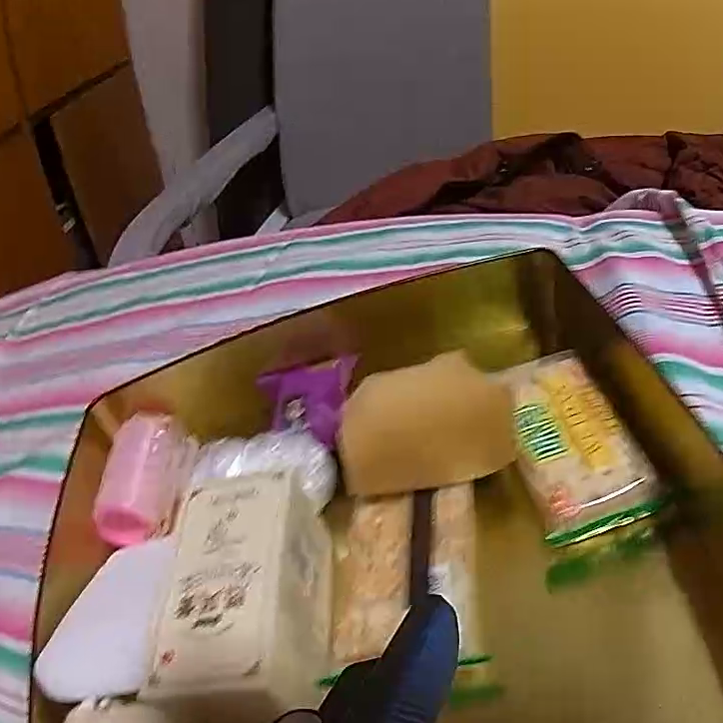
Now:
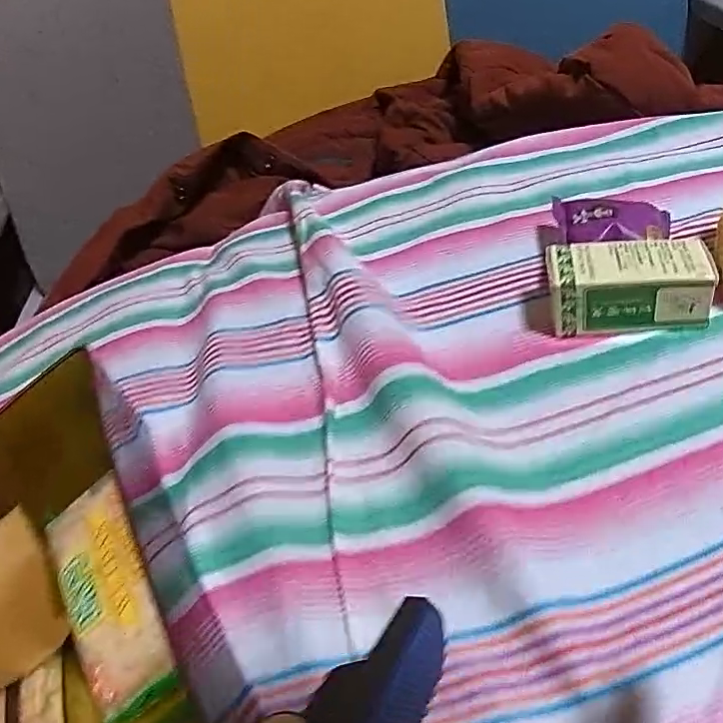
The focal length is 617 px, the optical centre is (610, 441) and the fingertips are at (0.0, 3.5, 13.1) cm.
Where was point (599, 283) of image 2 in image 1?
out of view
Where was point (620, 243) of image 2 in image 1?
out of view
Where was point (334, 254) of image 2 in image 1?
out of view
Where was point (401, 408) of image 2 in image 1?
out of view
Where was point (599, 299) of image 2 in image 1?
out of view
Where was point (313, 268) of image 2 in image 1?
[715, 262]
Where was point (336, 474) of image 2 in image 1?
out of view
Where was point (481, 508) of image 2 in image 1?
out of view
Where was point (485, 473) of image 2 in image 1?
out of view
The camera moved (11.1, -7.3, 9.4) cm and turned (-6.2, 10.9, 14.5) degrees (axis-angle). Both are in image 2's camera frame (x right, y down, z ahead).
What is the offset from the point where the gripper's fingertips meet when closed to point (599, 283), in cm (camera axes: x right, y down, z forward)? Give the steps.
Match in image 1: out of view, so can't triangulate
Depth by eye ≈ 25.0 cm
Right of the camera ≈ -0.5 cm
Down from the camera ≈ -6.6 cm
From the fingertips = (right, down, depth) - fingertips = (-0.5, -6.6, 25.0) - (0.0, 3.5, 13.1) = (-0.5, -10.1, 11.9) cm
Between the fingers? no
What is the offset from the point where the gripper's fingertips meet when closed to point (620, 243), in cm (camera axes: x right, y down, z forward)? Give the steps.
Match in image 1: out of view, so can't triangulate
Depth by eye ≈ 26.7 cm
Right of the camera ≈ 0.4 cm
Down from the camera ≈ -8.9 cm
From the fingertips = (right, down, depth) - fingertips = (0.4, -8.9, 26.7) - (0.0, 3.5, 13.1) = (0.4, -12.4, 13.6) cm
Between the fingers? no
